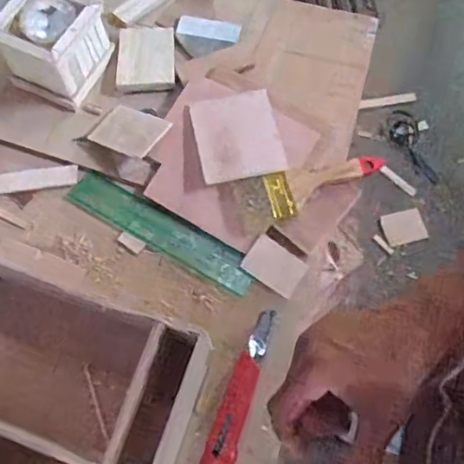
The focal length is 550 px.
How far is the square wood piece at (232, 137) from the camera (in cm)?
68.8
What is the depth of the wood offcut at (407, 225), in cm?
150.7
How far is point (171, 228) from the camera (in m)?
0.665
